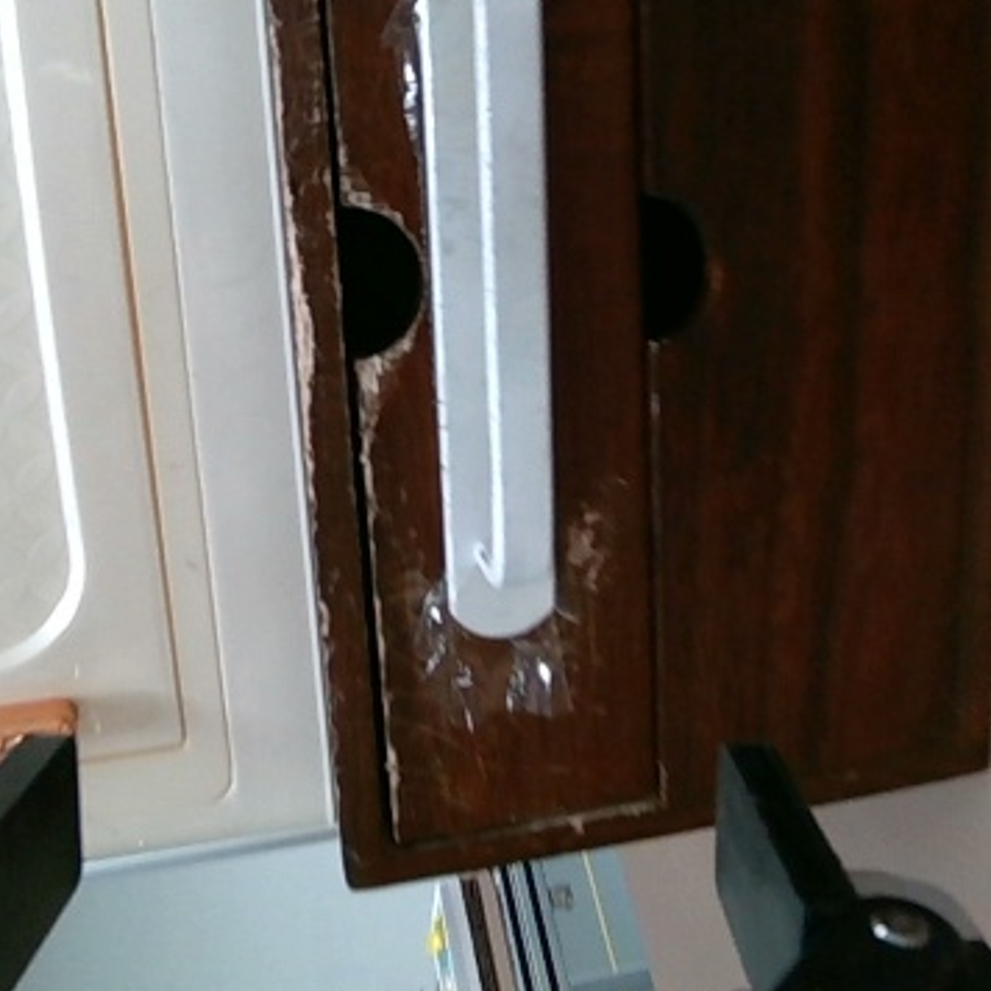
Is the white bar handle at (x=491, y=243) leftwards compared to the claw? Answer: nope
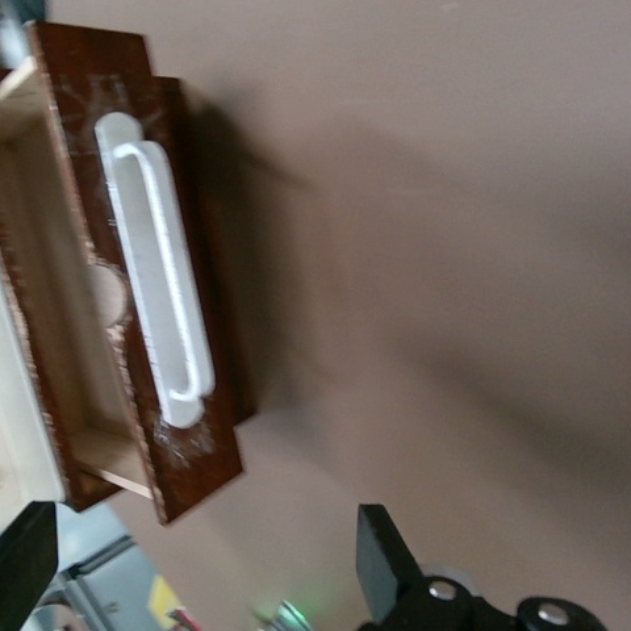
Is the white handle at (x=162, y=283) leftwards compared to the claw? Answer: yep
